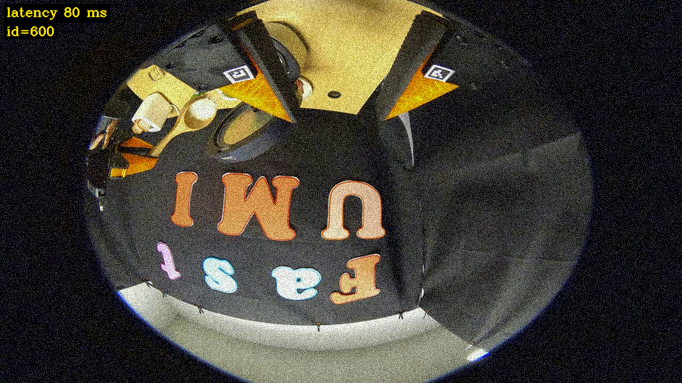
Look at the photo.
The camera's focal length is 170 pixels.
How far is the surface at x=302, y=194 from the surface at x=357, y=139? 47 centimetres
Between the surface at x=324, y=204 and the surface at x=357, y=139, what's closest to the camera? the surface at x=324, y=204
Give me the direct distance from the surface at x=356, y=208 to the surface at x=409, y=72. 79 centimetres
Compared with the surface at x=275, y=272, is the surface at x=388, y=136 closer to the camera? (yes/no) no
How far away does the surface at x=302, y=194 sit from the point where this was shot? 75 centimetres
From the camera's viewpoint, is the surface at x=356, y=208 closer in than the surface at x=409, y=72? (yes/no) no
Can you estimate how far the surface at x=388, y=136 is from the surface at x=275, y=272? 110 centimetres
